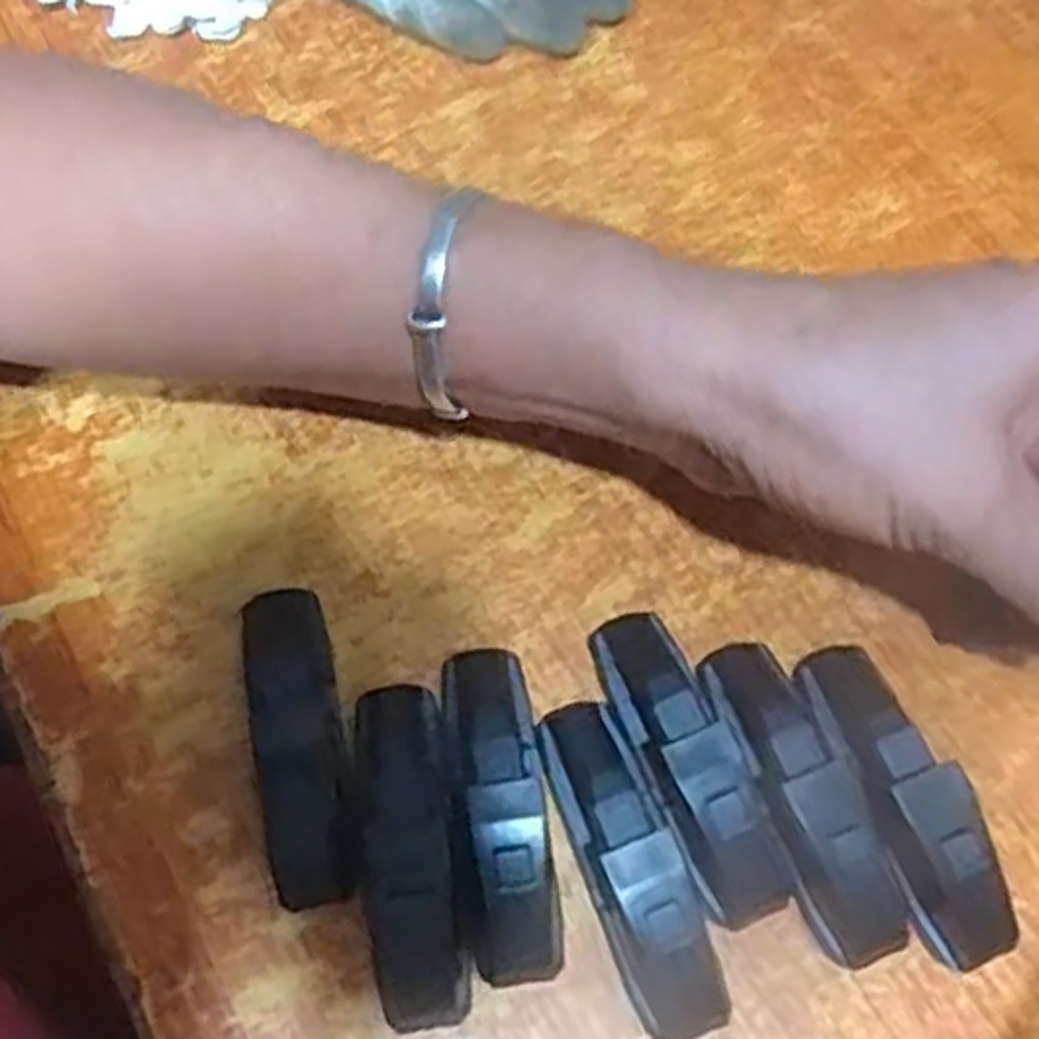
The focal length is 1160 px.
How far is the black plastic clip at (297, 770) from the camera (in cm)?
28.1
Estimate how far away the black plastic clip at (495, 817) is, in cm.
27.3
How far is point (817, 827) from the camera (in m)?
0.27
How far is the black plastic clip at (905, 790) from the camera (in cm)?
27.5
